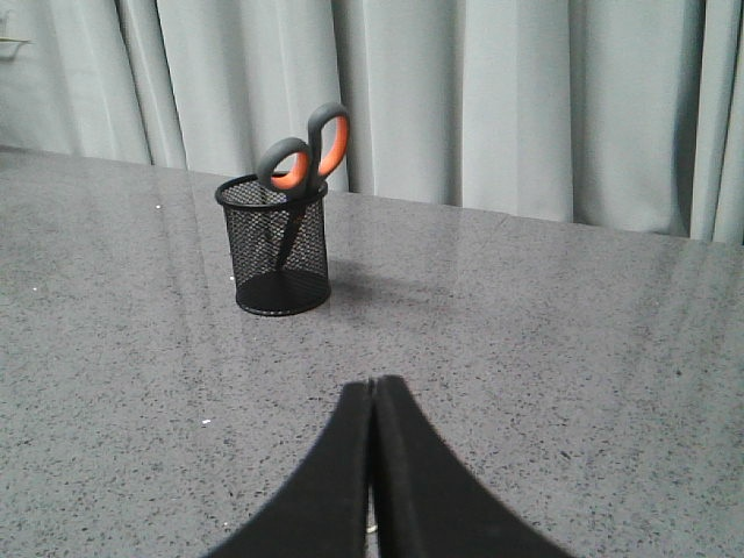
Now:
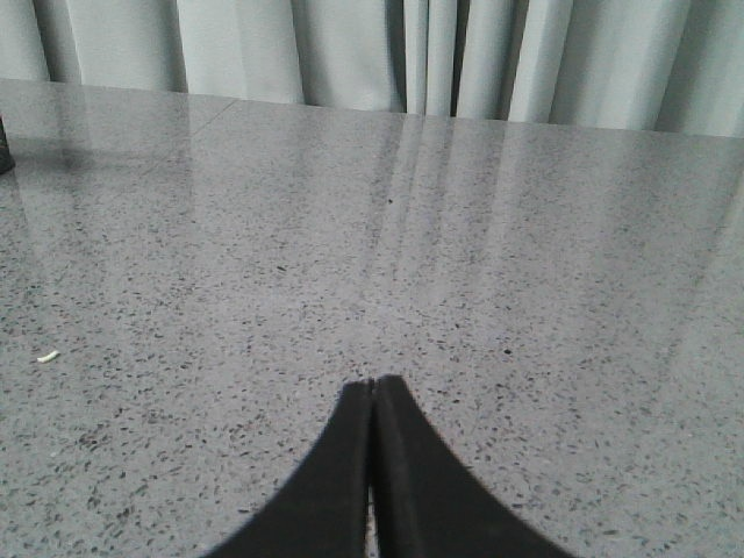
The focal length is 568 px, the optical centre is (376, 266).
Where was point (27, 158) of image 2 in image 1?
[339, 285]
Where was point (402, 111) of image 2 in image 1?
[683, 233]
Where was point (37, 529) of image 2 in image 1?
out of view
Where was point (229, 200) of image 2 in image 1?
[508, 353]
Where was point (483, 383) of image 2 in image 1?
out of view
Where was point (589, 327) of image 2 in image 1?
out of view
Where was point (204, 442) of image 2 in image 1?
out of view
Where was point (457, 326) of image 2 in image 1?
out of view
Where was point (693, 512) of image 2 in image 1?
out of view
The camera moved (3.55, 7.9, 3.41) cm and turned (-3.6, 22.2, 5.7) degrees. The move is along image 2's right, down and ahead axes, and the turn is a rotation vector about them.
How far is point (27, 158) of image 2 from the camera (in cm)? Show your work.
Same point in image 1: (339, 285)
Lens distortion: small
Corrected for the turn = (339, 285) rotated by (3.6, -22.2, -5.7) degrees = (101, 265)
Shift in y = 265 - 158 = 107 px
Pixels from centre = 265 - 266 = -1 px
Depth = (focal length * move down - pixels from centre * move ahead) / shift = (568 * 7.9 - (-1) * 3.41) / 107 = (4487.2 - (-3.41)) / 107 = 4490.61 / 107 = 42.0 cm
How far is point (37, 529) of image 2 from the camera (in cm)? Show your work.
Same point in image 1: out of view, so can't triangulate
Estimated depth: about 16.8 cm
